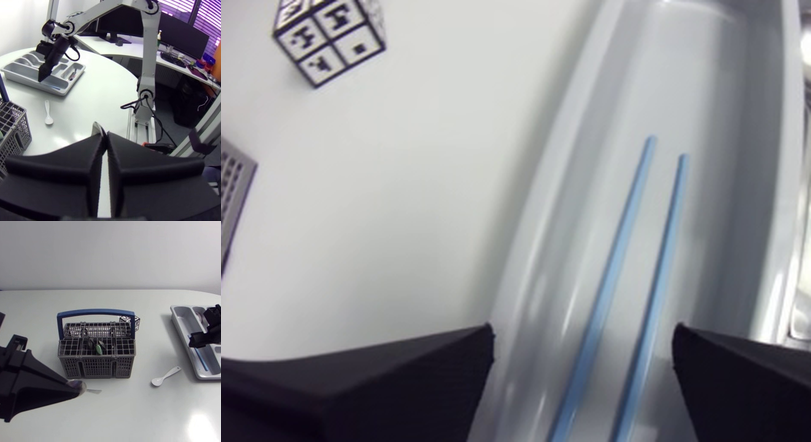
Let me know the depth of the drawer tray at (569, 136). Use centimetres. Digits only.

13.2

Let me know the depth of the point at (655, 383). Use centimetres. Digits only.

14.4

Let me know the depth of the point at (746, 343). Use centimetres. Digits only.

7.4

Let me know the depth of the point at (288, 316). Use centimetres. Digits only.

18.9

Let me know the depth of the point at (774, 196). Use centimetres. Digits only.

11.3

Let me know the depth of the point at (586, 167). Use centimetres. Digits only.

16.7

Which is farther out, the point at (453, 148) or the point at (748, 213)?

point at (453, 148)

Distance of the point at (774, 196) relative to the drawer tray at (569, 136)? Use centimetres. Digits only.

7.5

